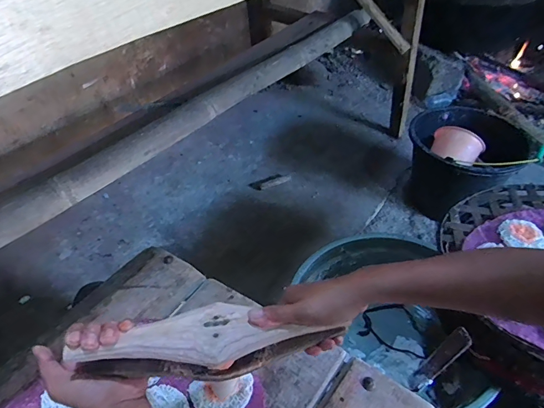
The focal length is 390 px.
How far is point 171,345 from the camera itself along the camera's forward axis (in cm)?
39.4

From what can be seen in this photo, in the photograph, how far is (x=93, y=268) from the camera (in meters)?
1.088

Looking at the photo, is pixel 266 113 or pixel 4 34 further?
pixel 266 113

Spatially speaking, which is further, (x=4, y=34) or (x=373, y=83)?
(x=373, y=83)

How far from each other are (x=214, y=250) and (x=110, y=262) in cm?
29.6

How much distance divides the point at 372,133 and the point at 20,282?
4.148 feet

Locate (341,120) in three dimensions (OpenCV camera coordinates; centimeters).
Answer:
(28.8, -34.8, 159.9)

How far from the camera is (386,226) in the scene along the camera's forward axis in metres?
1.184

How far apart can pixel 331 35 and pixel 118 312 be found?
1.063 meters

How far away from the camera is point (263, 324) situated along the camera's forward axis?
406mm

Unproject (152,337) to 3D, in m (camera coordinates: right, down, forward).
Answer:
(-0.120, 0.135, 0.397)

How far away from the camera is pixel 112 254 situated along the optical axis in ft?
3.690

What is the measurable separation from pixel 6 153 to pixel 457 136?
1246 mm

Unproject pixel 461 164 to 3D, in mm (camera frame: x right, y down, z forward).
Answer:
(488, -100, 978)

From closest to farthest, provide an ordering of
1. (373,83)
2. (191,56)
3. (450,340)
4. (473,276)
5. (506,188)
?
(473,276)
(450,340)
(506,188)
(191,56)
(373,83)

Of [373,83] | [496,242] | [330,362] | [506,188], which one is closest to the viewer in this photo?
[330,362]

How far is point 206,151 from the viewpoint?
1.456 meters

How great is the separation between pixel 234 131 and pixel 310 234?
25.05 inches

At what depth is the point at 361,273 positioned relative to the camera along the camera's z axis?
1.389ft

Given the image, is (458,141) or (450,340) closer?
(450,340)

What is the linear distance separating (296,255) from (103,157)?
531 millimetres

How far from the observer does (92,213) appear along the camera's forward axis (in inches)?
48.85

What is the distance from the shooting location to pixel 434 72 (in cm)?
161.2
